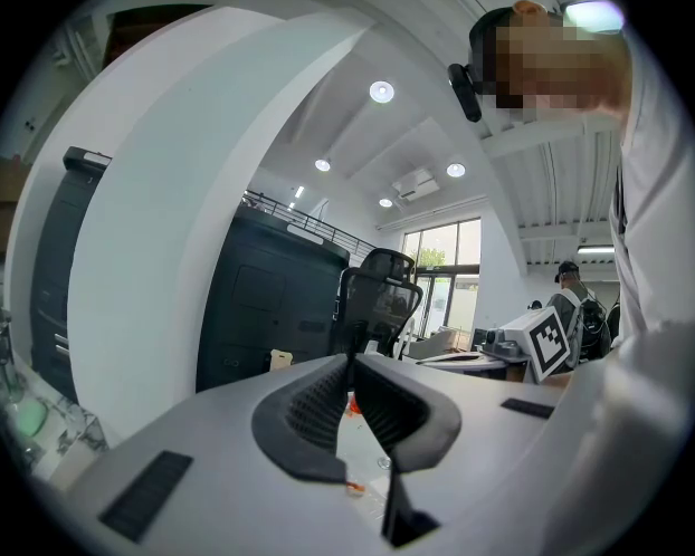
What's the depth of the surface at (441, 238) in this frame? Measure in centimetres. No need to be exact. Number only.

560

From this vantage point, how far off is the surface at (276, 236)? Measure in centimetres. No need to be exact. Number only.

49

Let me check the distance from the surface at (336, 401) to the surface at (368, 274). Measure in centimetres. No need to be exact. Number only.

80

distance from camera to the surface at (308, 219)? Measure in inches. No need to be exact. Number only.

227

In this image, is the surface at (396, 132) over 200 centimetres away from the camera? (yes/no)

Yes.

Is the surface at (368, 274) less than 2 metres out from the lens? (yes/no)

Yes.

